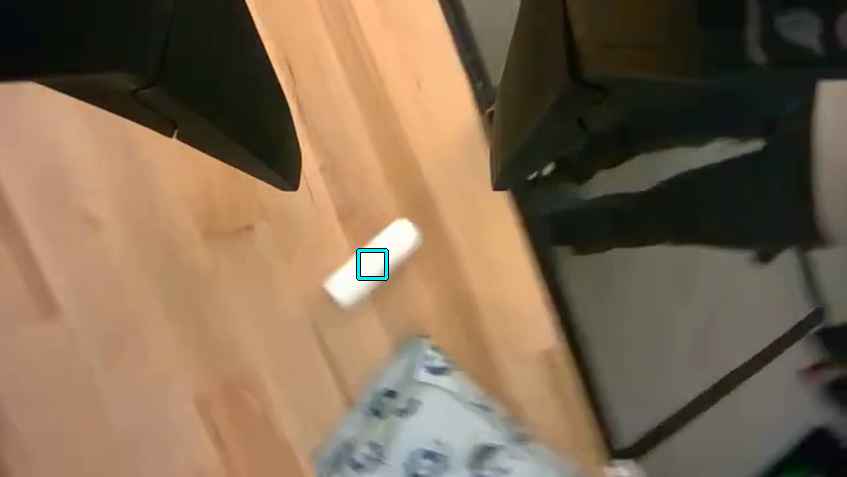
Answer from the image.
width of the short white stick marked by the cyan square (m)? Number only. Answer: 0.027
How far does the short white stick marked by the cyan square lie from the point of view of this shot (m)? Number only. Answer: 0.307
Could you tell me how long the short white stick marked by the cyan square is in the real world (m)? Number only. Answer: 0.080
